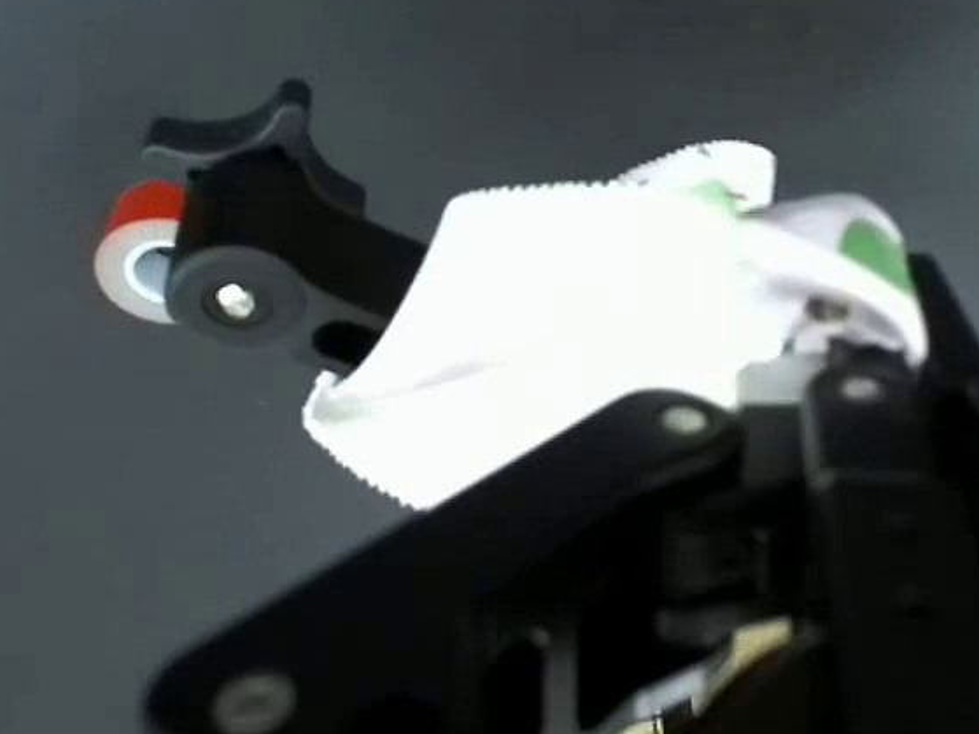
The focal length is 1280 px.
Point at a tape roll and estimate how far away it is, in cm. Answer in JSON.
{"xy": [142, 219], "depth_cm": 47.0}
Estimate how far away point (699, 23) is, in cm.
47.0
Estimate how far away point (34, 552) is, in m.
0.612
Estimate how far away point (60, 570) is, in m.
0.621
